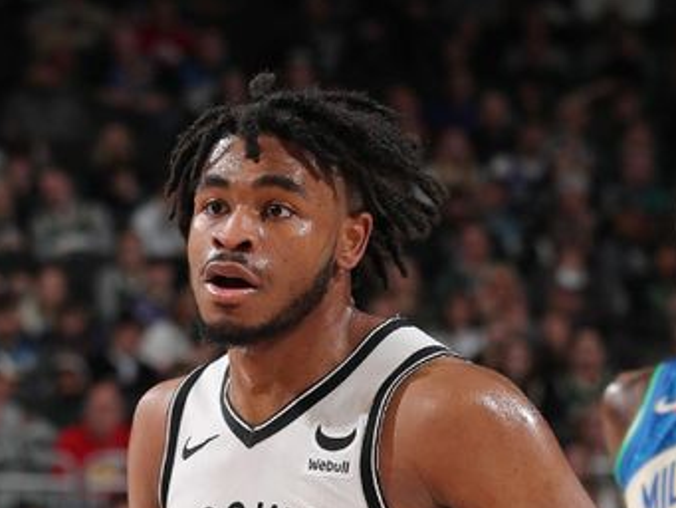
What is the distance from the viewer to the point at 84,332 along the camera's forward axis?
1319 centimetres

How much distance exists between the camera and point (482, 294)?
43.4 feet

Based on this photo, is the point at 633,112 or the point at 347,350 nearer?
the point at 347,350

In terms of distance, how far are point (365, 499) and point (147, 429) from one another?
61 cm

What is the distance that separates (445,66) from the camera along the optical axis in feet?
53.1

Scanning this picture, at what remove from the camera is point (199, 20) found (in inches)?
652

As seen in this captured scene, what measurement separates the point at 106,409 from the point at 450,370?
8337mm

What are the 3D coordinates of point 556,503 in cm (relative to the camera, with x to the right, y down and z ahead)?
(34, 38, 398)

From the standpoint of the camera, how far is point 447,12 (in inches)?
657

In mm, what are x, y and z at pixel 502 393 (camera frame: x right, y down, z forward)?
(259, 220, 4064)

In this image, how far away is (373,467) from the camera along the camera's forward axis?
410cm

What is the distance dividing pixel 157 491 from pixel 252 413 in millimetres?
295

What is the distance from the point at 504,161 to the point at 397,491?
1114cm

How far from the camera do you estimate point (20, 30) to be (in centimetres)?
1651

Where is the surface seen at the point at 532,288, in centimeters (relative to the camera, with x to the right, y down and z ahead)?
(105, 19, 1399)

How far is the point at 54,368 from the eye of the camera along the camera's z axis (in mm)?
12878

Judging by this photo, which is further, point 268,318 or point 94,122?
point 94,122

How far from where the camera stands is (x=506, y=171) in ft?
49.4

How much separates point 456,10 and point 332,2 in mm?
853

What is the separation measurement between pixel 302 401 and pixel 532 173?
10899mm
